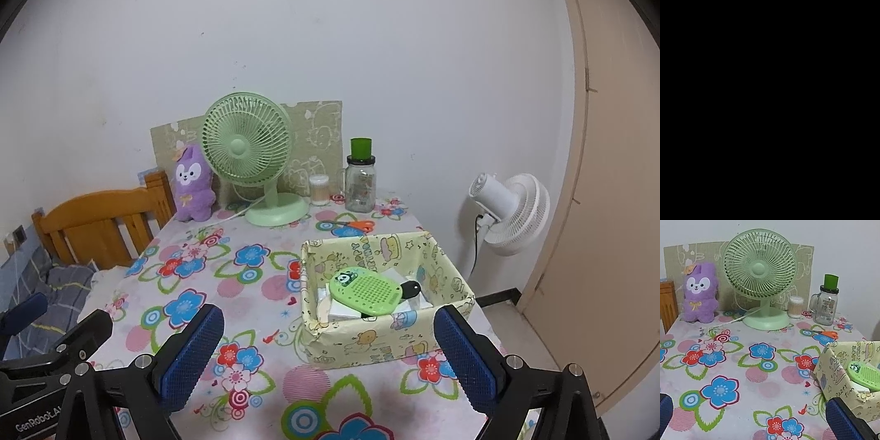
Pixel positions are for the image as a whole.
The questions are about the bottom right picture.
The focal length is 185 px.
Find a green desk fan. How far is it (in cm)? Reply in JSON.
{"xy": [759, 277], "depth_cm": 48.1}
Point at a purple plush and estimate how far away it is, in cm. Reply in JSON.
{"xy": [700, 292], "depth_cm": 61.3}
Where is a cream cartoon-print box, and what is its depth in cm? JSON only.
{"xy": [870, 408], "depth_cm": 24.3}
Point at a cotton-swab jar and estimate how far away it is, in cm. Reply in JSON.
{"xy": [795, 307], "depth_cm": 67.9}
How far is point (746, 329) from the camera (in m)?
0.613
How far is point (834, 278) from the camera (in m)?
0.564
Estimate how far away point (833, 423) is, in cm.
9.3
